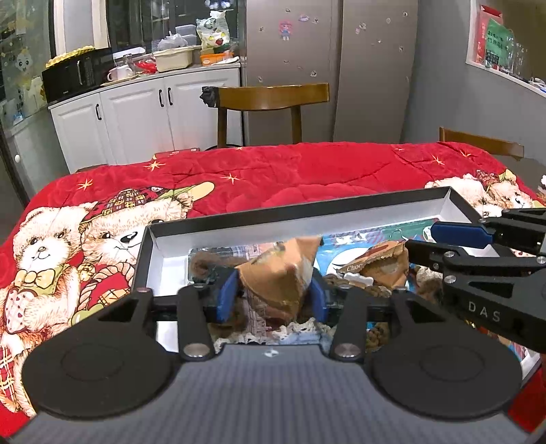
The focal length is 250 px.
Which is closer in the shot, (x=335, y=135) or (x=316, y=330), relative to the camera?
(x=316, y=330)

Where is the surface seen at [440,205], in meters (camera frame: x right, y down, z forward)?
(0.196, -0.011, 0.252)

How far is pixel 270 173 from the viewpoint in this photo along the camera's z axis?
0.336 meters

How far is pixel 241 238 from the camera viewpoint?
0.217 m

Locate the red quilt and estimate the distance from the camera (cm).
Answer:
[290, 171], 34.0 cm

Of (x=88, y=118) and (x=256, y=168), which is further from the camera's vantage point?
(x=88, y=118)

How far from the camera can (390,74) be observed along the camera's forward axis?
1.118m

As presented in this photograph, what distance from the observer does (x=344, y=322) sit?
7.4 centimetres

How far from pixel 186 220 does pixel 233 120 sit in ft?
4.603

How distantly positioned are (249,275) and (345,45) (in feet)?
4.153

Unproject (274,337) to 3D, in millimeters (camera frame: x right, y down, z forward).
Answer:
(1, 69, 132)

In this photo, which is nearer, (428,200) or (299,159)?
(428,200)

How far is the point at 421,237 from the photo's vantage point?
22.7 cm

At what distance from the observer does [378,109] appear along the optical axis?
1241 millimetres

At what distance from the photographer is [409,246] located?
164 mm

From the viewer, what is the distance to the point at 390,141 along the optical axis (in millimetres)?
1375

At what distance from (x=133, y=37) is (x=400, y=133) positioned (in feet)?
6.745

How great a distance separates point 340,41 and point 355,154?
970mm
